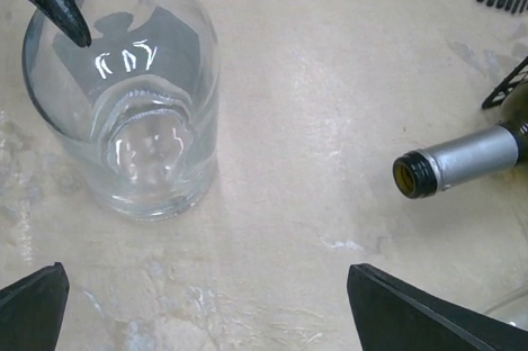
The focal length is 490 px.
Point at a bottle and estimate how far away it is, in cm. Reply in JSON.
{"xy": [124, 93], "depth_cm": 19.8}
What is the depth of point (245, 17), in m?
0.398
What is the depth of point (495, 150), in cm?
29.0
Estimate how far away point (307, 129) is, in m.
0.361
